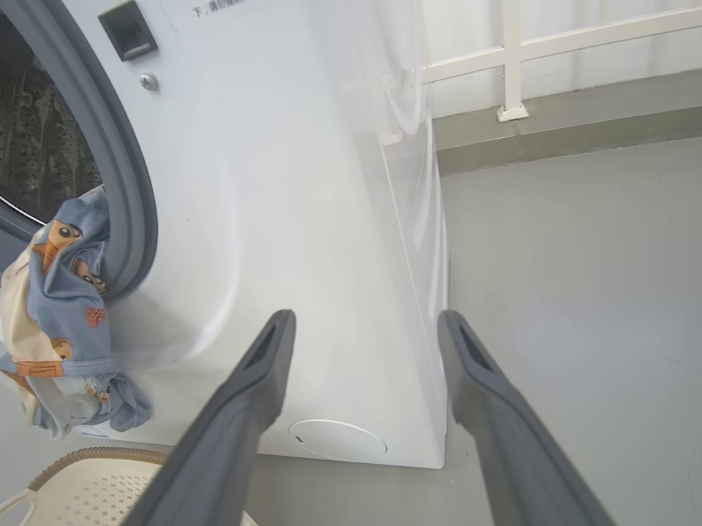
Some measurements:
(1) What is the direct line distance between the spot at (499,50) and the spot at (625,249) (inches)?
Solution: approximately 20 in
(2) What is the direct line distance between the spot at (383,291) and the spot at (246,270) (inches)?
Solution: approximately 3 in
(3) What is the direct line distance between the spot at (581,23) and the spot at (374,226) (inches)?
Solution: approximately 36 in
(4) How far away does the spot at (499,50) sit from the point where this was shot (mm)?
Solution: approximately 780 mm
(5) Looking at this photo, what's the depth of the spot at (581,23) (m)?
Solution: approximately 0.75 m
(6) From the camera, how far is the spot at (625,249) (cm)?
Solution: approximately 56 cm
